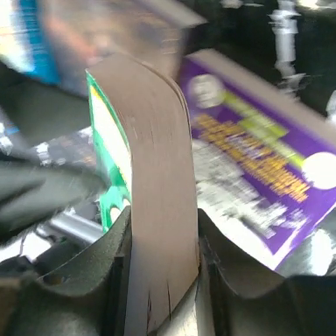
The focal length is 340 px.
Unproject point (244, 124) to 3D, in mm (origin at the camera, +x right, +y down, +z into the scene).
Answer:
(51, -29, 229)

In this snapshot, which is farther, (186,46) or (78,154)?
(78,154)

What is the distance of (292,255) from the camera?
0.28m

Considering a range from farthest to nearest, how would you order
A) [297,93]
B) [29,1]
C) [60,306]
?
[29,1] → [297,93] → [60,306]

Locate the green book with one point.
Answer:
(150, 150)

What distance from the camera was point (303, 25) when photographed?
197 millimetres

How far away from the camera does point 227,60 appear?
9.47 inches

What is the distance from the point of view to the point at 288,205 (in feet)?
0.77

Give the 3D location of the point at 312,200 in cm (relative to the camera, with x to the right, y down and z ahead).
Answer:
(9.4, 2.1, 22.0)

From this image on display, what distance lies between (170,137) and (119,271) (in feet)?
0.21

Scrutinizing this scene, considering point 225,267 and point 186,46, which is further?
point 186,46

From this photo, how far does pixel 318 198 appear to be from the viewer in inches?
8.52

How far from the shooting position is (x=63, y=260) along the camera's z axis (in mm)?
558

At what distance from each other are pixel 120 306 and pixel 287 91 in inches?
7.04

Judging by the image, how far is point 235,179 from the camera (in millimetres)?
257

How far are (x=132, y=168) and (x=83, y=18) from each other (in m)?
0.21

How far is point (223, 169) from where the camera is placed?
26.0 cm

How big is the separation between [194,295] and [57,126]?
19.5 centimetres
